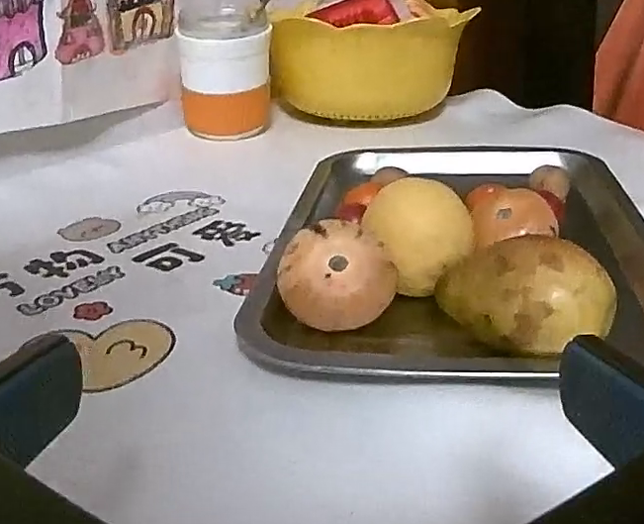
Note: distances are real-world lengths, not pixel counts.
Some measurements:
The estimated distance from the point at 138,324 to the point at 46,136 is 28.4 centimetres.
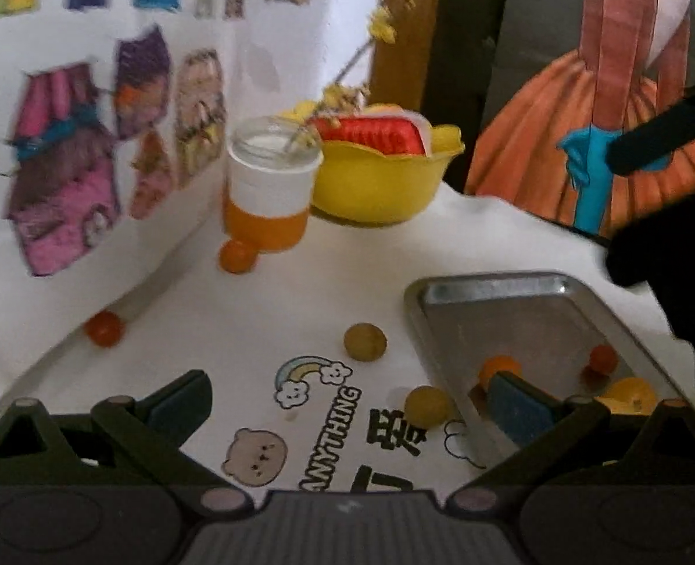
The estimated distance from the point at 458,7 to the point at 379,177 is 48.9 centimetres.
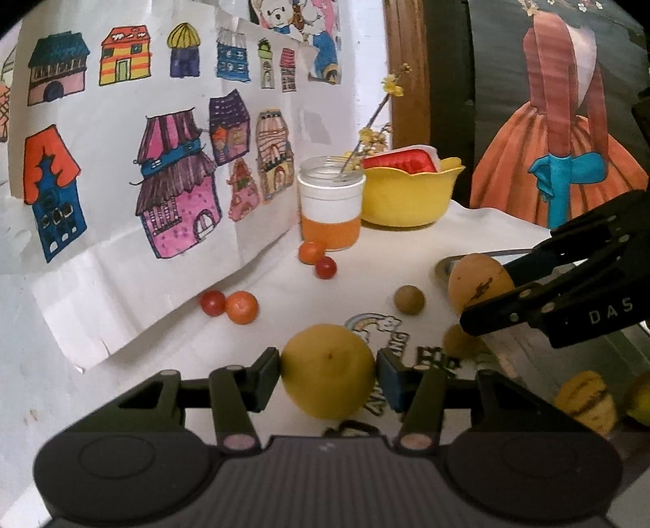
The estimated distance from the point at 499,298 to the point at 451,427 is 8.8 centimetres.
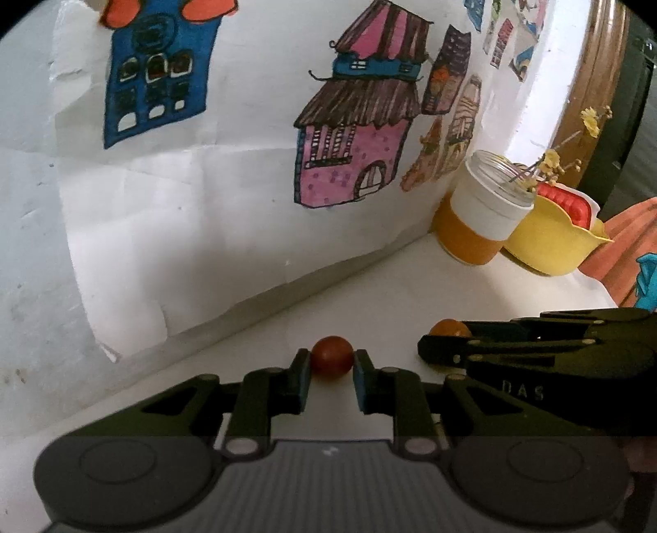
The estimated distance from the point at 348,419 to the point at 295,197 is 11.7 centimetres.
